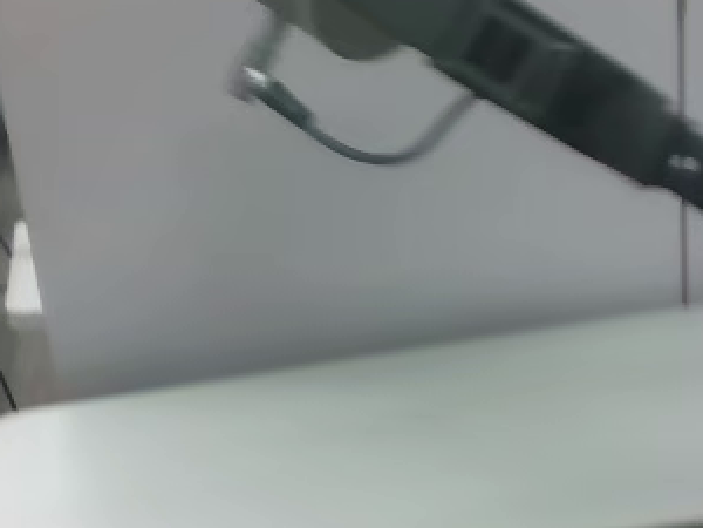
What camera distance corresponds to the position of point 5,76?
2.706 ft

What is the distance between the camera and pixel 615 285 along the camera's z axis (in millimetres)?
909

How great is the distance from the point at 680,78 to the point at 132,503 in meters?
0.423

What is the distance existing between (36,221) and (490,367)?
0.284 metres

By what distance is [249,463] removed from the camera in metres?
0.730

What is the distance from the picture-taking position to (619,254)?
2.963 feet

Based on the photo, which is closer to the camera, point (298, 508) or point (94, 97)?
point (298, 508)

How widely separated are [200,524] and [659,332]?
326 millimetres

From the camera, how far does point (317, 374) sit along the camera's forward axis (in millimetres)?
852

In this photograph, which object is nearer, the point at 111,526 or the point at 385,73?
the point at 111,526

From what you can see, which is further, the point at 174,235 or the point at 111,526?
the point at 174,235

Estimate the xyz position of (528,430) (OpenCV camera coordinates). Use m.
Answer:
(0.091, 0.086, 0.726)

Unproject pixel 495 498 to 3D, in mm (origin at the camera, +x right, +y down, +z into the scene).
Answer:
(67, 109, 655)

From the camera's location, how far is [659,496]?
0.633 m

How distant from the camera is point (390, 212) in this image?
0.876m

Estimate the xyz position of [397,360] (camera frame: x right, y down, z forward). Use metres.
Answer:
(0.028, 0.058, 0.859)

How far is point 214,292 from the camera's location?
879 mm

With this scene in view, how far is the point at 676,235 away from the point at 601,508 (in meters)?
0.317

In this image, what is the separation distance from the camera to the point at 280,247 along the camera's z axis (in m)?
0.873

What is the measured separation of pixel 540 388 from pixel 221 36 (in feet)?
0.892

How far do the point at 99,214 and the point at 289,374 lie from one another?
148 millimetres
